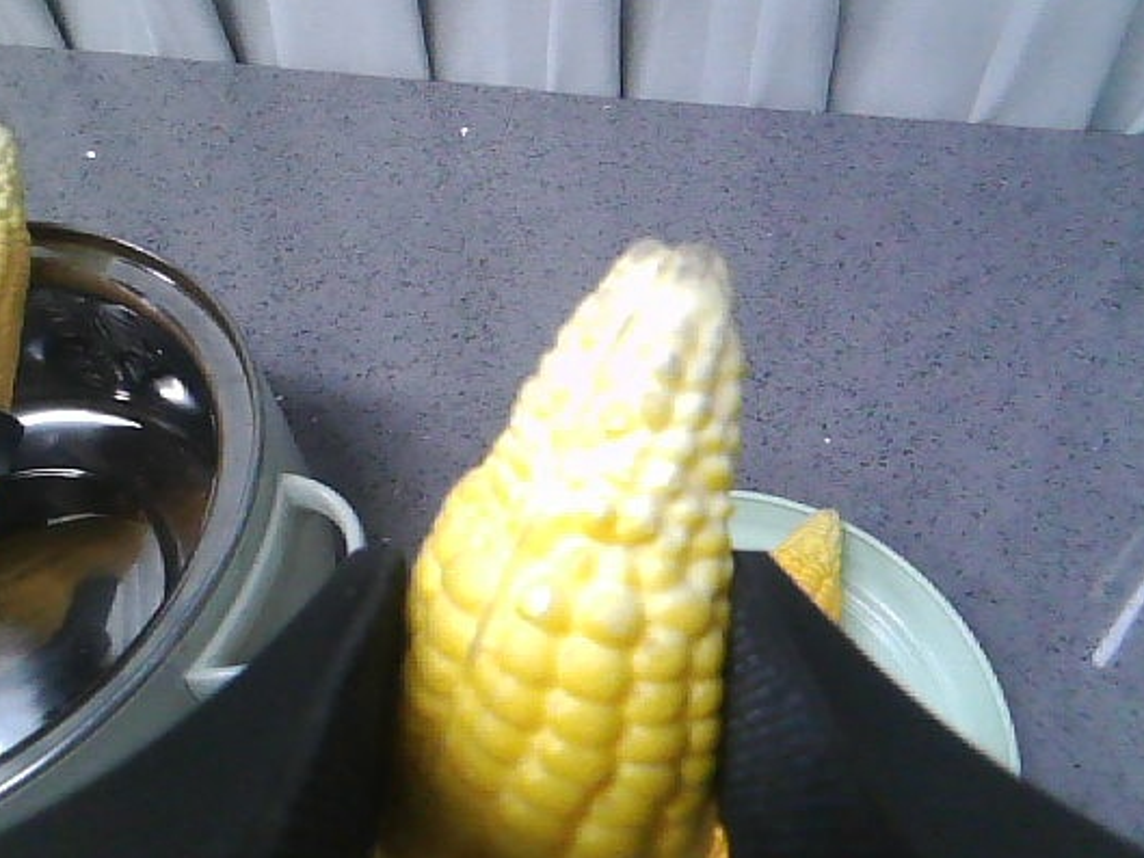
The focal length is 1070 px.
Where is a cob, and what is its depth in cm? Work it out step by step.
Position in the image: (567, 606)
Edges: (416, 562), (728, 611)
Size in pixels = √((728 − 416)² + (611 − 562)²) = 316 px
Real size ≈ 3.2 cm
Depth = focal length × real size ÷ size in pixels = 1070 × 3.2 ÷ 316 = 10.8 cm
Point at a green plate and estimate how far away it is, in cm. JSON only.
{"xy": [898, 617], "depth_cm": 42.9}
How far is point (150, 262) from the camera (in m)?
0.41
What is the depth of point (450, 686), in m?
0.10
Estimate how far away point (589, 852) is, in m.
0.10
